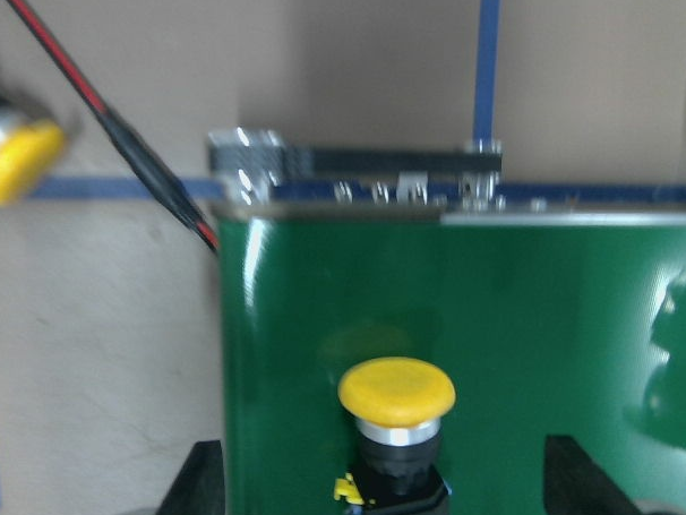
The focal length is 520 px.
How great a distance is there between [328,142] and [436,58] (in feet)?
0.271

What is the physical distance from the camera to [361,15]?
317mm

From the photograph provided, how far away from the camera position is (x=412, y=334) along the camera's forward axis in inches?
9.37

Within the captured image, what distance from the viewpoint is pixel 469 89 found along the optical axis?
0.324 metres

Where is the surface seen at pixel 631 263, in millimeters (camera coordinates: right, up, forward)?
(140, -3, 257)

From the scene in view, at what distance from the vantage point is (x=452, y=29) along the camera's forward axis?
1.046 feet

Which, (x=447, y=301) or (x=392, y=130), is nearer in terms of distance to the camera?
(x=447, y=301)

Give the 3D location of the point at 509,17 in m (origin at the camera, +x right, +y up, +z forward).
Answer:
(0.101, 0.145, 0.320)

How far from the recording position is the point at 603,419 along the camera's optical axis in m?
0.254

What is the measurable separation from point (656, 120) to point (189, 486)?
13.65 inches

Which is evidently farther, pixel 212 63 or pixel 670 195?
pixel 670 195

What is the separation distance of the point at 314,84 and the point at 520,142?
13.3 centimetres

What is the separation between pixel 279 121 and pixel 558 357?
205 millimetres

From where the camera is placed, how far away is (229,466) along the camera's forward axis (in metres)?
0.237

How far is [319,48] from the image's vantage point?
12.53 inches

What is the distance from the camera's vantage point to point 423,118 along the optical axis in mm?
326

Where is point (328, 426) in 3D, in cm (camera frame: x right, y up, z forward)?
(-0.6, -7.7, 23.9)

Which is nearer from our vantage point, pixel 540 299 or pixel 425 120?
pixel 540 299

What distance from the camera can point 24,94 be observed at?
1.003 ft

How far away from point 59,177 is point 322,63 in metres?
0.172

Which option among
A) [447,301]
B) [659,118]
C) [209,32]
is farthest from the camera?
[659,118]

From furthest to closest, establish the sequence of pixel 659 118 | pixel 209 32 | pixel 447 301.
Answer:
pixel 659 118 → pixel 209 32 → pixel 447 301

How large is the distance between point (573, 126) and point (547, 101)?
23 millimetres
